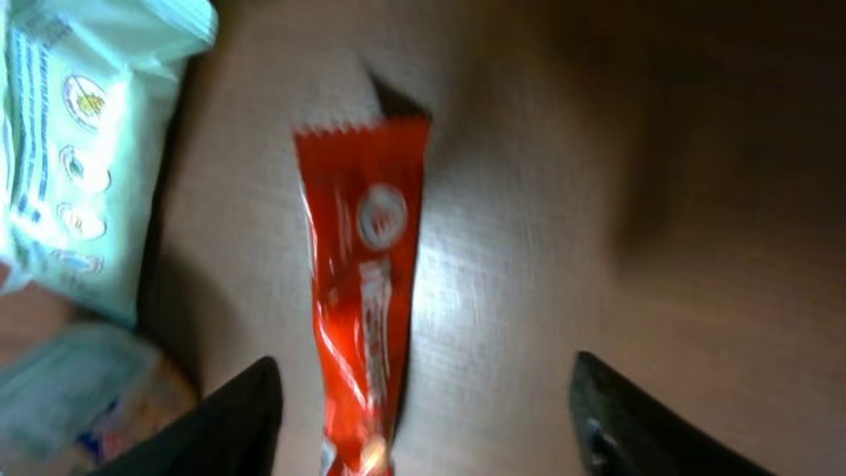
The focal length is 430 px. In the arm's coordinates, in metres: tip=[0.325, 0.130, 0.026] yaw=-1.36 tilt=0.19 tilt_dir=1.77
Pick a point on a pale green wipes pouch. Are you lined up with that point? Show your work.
Pale green wipes pouch: at (98, 52)
Spot straight below the gripper: (443, 301)
Gap right in the picture ≈ -0.071 m
Gap up in the picture ≈ 0.069 m
Picture right, in the arm's axes = (cos(yaw), sin(yaw)) = (cos(-1.36), sin(-1.36)) = (0.209, -0.978)
Picture up, in the arm's axes = (-sin(yaw), cos(yaw)) = (0.978, 0.209)
Move = gap right · picture right + gap up · picture up = -0.071 · (0.209, -0.978) + 0.069 · (0.978, 0.209) = (0.053, 0.084) m
New position = tip + move = (0.325, 0.130) + (0.053, 0.084) = (0.378, 0.214) m
Distance to move = √(0.053² + 0.084²) = 0.099 m
Lined up (within 0.02 m)? 0.099 ≥ 0.02, so no
